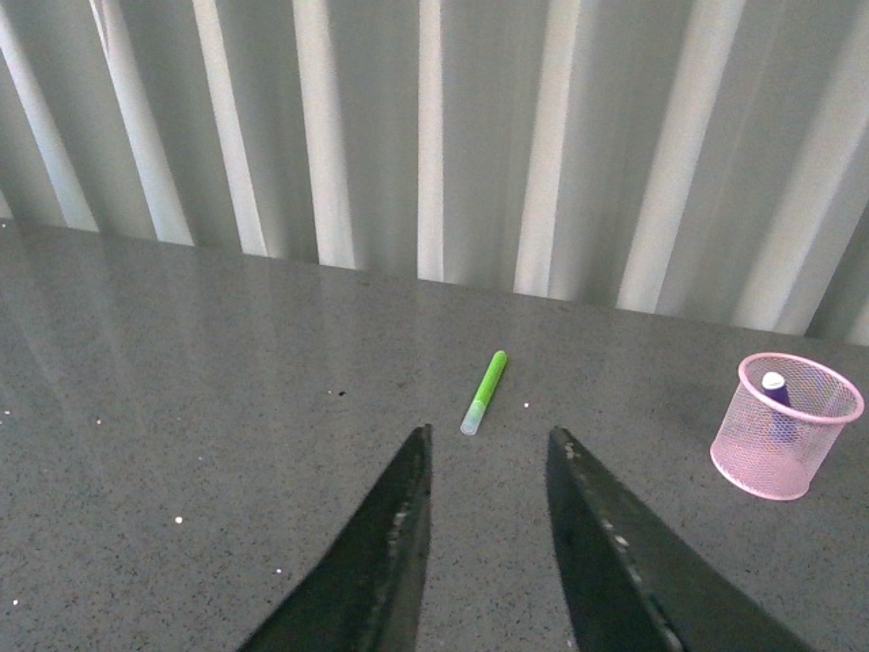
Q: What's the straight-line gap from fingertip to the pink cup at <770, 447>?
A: 16.7 inches.
